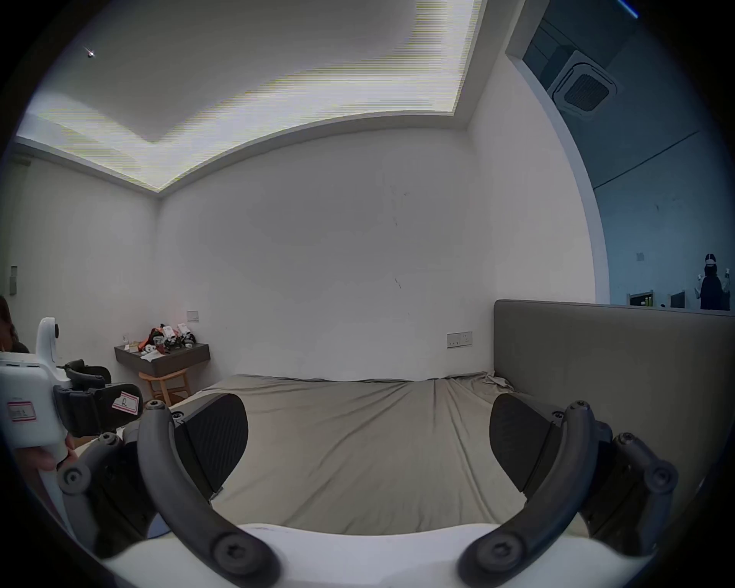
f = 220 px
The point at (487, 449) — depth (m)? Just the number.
0.58
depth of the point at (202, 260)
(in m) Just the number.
1.54
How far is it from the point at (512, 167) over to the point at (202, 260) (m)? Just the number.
2.37
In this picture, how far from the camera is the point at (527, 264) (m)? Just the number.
0.93
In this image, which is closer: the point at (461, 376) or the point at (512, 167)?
point at (512, 167)
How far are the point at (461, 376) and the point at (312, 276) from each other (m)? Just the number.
1.21
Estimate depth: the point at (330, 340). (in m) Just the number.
1.43
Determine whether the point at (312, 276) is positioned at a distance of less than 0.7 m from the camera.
no
